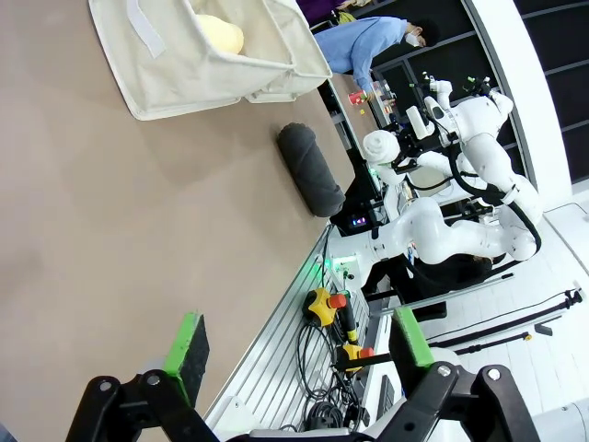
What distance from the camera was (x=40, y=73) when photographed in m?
0.249

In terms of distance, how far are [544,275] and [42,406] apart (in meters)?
3.715

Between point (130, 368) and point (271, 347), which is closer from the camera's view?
point (130, 368)

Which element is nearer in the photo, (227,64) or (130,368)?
(130,368)

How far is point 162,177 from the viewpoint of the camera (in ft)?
1.248

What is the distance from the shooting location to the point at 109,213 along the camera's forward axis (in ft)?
0.985

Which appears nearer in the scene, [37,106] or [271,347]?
[37,106]

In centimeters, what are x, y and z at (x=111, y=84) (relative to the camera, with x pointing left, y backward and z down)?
(22.1, -33.8, -17.2)

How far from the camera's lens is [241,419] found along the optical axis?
53.3 cm

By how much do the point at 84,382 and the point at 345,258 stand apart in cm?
92.2

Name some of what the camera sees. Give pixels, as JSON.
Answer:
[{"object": "small lit panel", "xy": [356, 221]}]

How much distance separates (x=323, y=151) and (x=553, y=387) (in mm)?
2461

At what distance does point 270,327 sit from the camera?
2.362 feet

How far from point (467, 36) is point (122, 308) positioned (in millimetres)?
4669

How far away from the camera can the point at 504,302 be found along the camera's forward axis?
8.919ft

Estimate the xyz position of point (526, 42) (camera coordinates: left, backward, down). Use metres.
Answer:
(-2.791, -2.862, -2.195)

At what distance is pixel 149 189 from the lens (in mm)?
358

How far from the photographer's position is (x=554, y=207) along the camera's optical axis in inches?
134.38
